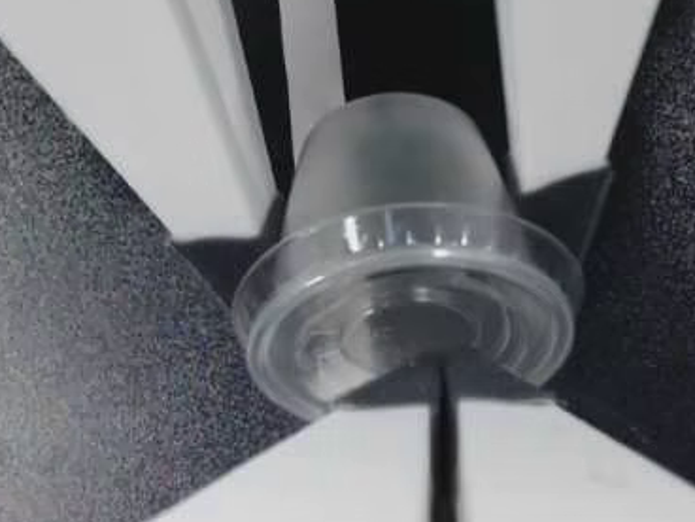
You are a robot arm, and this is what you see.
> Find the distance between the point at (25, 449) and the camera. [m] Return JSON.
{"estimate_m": 0.186}
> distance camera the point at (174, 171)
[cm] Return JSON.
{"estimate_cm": 13.7}
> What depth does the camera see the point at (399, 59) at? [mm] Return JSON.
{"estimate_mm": 195}
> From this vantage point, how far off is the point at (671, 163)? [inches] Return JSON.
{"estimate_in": 7.3}
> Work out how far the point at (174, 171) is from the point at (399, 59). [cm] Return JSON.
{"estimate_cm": 6.8}
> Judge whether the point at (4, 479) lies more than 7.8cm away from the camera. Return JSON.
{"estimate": true}
